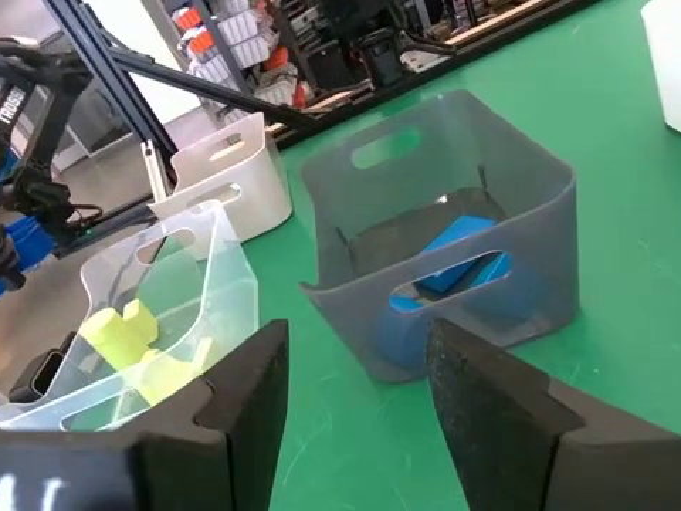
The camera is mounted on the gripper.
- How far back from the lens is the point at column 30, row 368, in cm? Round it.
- Approx. 35 cm
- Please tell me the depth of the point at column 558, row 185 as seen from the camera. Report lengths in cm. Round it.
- Approx. 22 cm
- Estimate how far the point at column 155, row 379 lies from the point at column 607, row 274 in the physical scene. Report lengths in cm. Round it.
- Approx. 25 cm
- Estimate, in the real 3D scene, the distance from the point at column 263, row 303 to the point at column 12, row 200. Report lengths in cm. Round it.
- Approx. 56 cm
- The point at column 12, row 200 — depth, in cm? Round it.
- Approx. 68 cm
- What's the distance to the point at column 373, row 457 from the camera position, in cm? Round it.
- Approx. 22 cm
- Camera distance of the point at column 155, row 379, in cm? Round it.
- Approx. 24 cm
